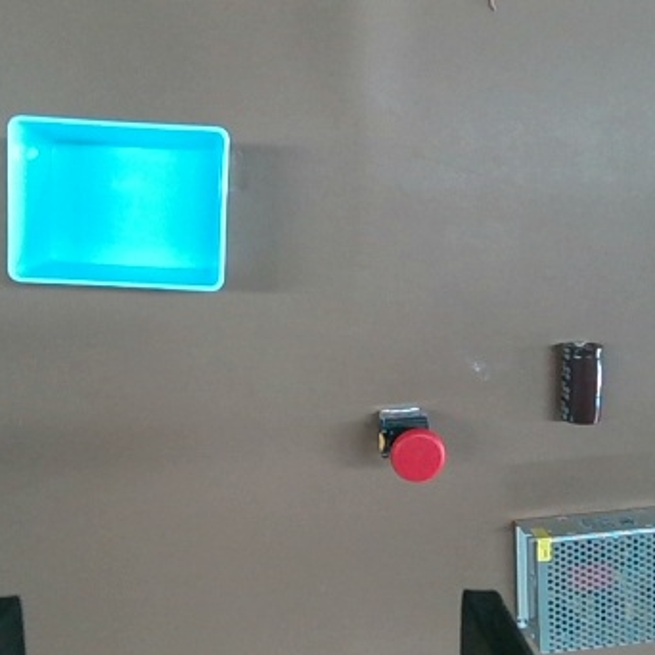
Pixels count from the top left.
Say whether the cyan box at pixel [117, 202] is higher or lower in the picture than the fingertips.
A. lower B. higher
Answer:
B. higher
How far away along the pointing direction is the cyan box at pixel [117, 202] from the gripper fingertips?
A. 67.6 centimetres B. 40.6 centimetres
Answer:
B. 40.6 centimetres
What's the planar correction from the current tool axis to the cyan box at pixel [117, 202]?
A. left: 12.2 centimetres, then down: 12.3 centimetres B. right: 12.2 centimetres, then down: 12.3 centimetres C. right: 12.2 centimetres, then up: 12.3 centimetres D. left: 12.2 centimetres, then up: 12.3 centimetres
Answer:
D. left: 12.2 centimetres, then up: 12.3 centimetres
